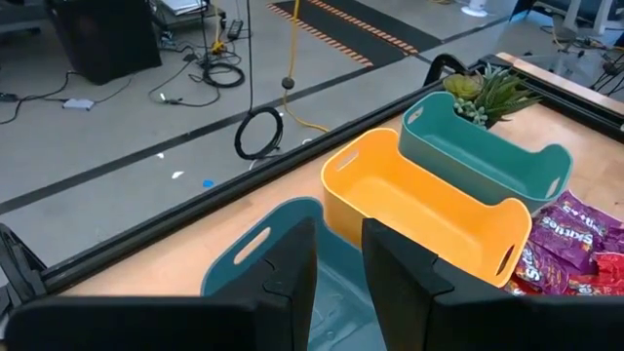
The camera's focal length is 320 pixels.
- what's the real distance the surface at (340, 93) to the surface at (179, 174)
(in feet)
- 3.8 feet
- The surface at (51, 125) from the surface at (531, 31), distance? (in feet)
- 13.4 feet
- The surface at (24, 173) from the surface at (219, 225), distance? (in feet)
- 5.4 feet
- Farther one, the surface at (179, 174) or the surface at (219, 225)?
- The surface at (179, 174)
- Range to the surface at (340, 93)? (in feet)
- 6.9 feet
- Tell me: the surface at (32, 214) or the surface at (531, 31), which is nearer the camera?
- The surface at (32, 214)
- Figure out whether the surface at (24, 173) or the surface at (51, 125) is nearer the camera.
- The surface at (24, 173)
